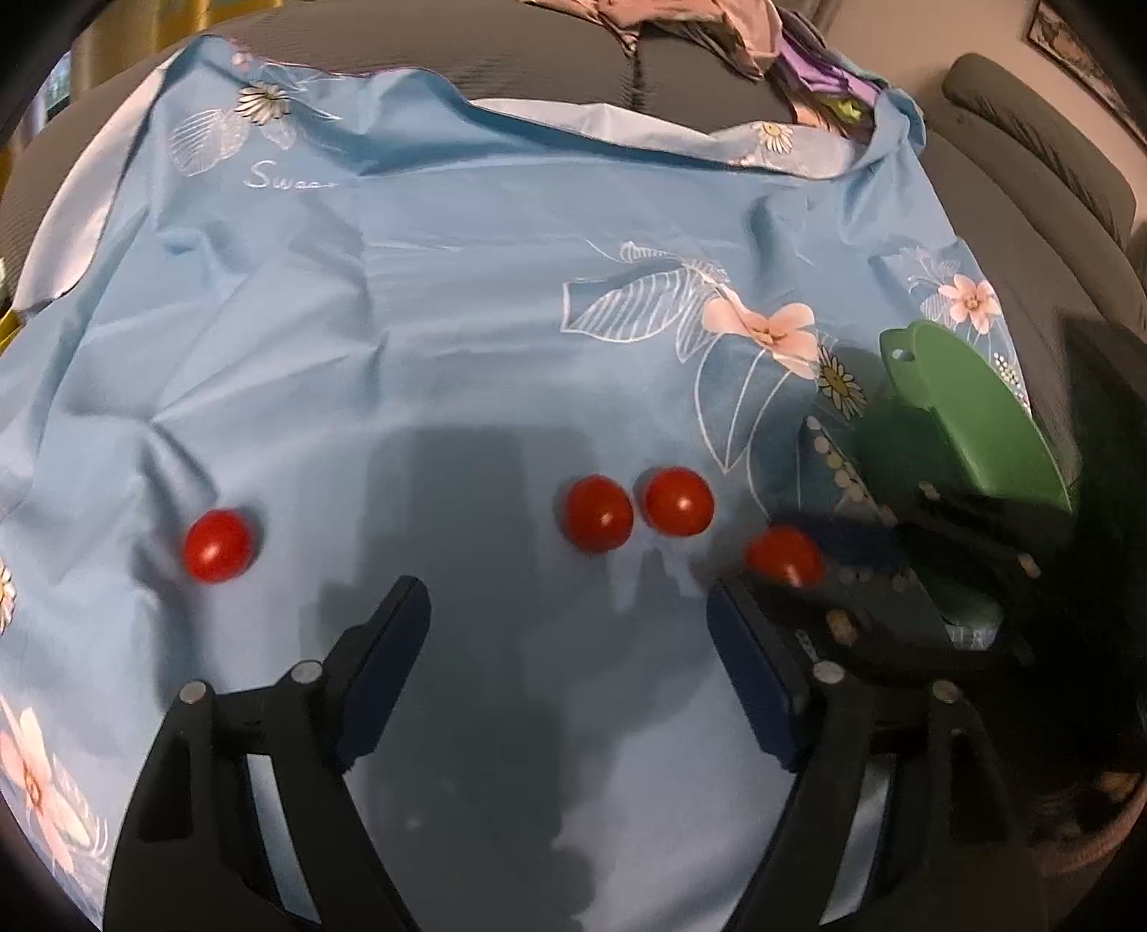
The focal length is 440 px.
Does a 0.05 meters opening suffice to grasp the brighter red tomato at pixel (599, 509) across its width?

yes

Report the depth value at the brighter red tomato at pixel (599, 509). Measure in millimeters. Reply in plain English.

The z-distance from the camera to the brighter red tomato at pixel (599, 509) is 152 millimeters.

